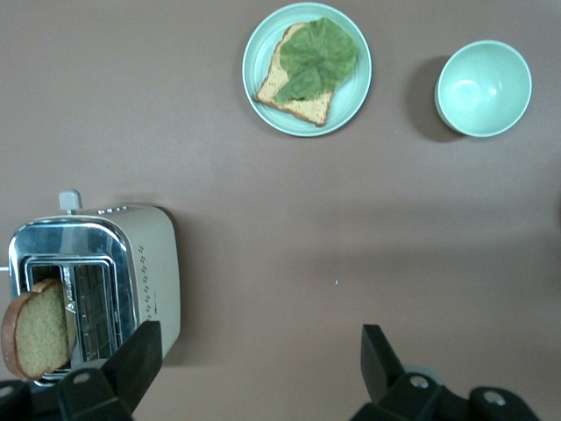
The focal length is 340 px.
### will need to grip the plate at pixel (349,96), how wide is it
196 millimeters

### Given the bread slice at pixel (36,348) and the plate at pixel (349,96), return the one farther from the camera.
the plate

